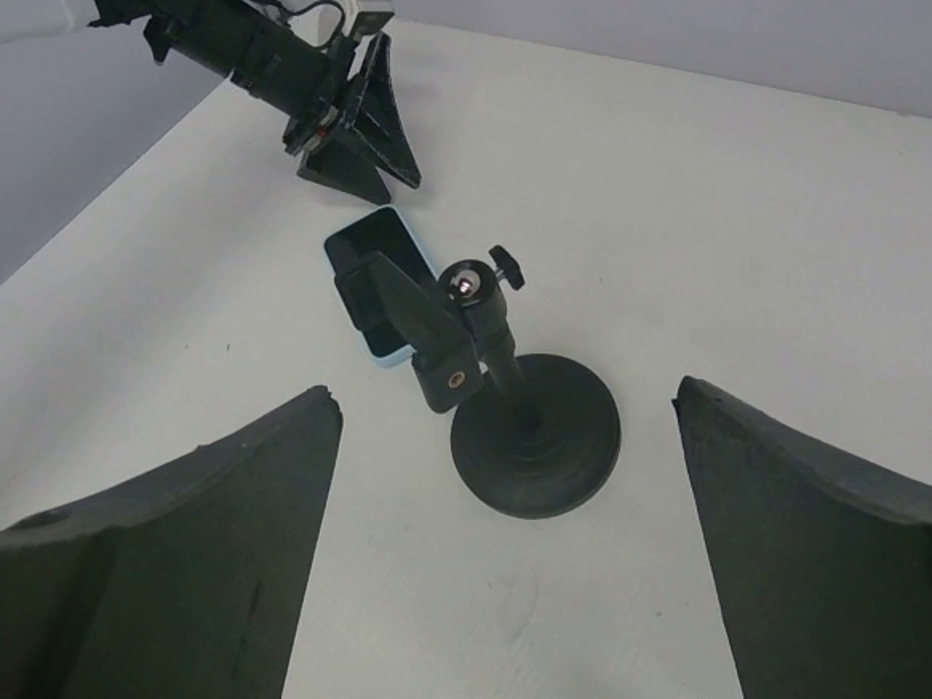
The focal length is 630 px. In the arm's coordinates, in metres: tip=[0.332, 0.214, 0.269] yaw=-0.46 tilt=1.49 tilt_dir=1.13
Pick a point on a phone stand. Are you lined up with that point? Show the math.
Phone stand: at (537, 427)
Spot straight below the gripper: (597, 605)
Error right in the image ≈ -0.029 m
Error up in the image ≈ 0.102 m
Image right, in the arm's axes = (cos(yaw), sin(yaw)) = (cos(-0.46), sin(-0.46)) = (0.896, -0.444)
Image up, in the arm's axes = (-sin(yaw), cos(yaw)) = (0.444, 0.896)
Move = error right × image right + error up × image up = -0.029 × (0.896, -0.444) + 0.102 × (0.444, 0.896) = (0.019, 0.104) m
Target = tip + move = (0.332, 0.214) + (0.019, 0.104) = (0.351, 0.318) m
Length of the move = √(0.019² + 0.104²) = 0.106 m
Lined up (within 0.02 m)? 0.106 ≥ 0.02, so no
